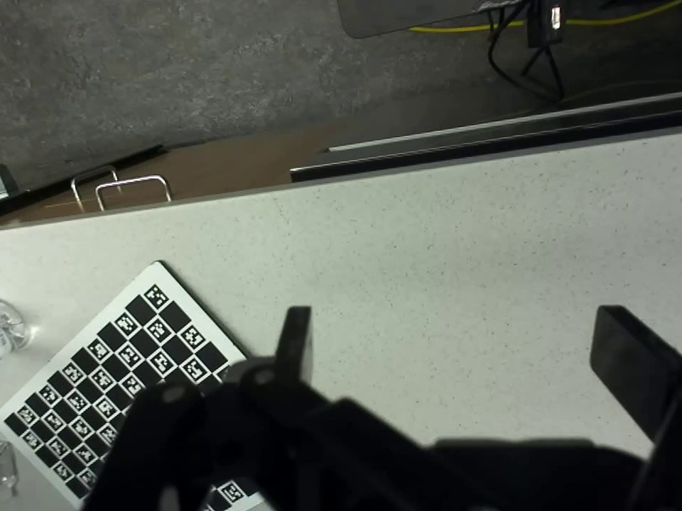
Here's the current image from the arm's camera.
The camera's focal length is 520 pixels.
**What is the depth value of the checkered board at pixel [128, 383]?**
From the lens, the checkered board at pixel [128, 383] is about 0.664 metres away.

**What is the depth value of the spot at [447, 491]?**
From the lens, the spot at [447, 491] is about 0.074 metres away.

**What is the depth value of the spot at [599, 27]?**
From the lens, the spot at [599, 27] is about 1.151 metres away.

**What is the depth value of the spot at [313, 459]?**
From the lens, the spot at [313, 459] is about 0.093 metres away.

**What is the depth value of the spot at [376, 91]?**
From the lens, the spot at [376, 91] is about 1.360 metres away.

